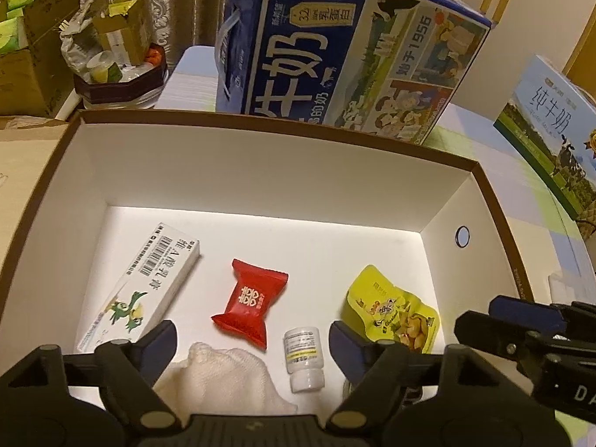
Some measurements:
Q: If a flashlight at the yellow snack pouch seen at (391, 311) were aimed straight at the red candy packet seen at (250, 302), which way across the photo would its beam point, left or right?
(A) left (B) right
A: (A) left
Q: Nudging the brown-rimmed white box seen at (56, 197) so it sits further from the image's vertical centre line means moving it which way, left or right?
(A) left (B) right
A: (A) left
